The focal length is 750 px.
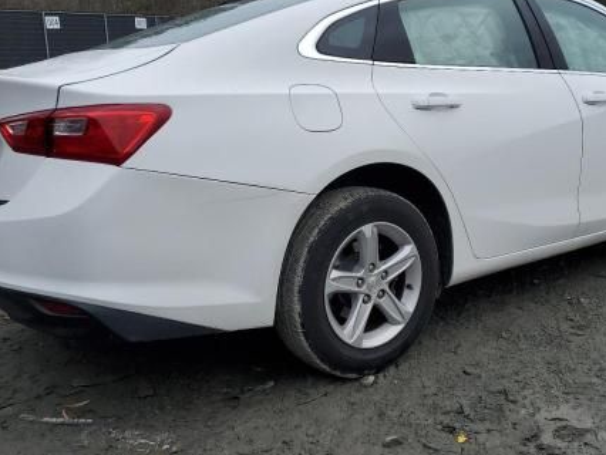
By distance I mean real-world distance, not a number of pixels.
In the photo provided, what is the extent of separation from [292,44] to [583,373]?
66.0 inches

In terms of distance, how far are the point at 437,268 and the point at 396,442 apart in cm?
80

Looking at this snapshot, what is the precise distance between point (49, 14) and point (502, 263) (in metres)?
20.9

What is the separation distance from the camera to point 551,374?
2.88 m

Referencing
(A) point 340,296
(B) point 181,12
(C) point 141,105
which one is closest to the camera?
(C) point 141,105

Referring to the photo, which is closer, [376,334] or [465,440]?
[465,440]

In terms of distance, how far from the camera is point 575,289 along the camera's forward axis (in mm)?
3757

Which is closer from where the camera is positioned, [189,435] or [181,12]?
[189,435]

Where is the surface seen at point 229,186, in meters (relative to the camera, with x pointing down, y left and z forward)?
(-0.13, 0.23, 2.44)

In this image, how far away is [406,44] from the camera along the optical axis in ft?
9.92

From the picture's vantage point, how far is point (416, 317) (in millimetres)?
2992

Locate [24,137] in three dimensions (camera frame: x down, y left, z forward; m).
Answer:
(-0.29, 0.88, 2.47)

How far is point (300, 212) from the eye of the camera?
2609mm

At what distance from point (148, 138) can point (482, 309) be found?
194cm

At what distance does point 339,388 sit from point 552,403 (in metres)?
0.78

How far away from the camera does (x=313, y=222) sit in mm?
2652

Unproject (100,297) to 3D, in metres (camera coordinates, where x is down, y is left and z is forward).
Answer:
(0.21, 0.61, 2.35)

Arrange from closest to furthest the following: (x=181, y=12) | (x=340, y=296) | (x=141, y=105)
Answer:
(x=141, y=105) < (x=340, y=296) < (x=181, y=12)

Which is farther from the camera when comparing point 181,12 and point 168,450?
point 181,12

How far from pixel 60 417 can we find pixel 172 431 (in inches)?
17.1

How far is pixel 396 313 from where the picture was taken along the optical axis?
9.66 feet

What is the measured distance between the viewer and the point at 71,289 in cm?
235

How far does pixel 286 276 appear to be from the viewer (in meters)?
2.64
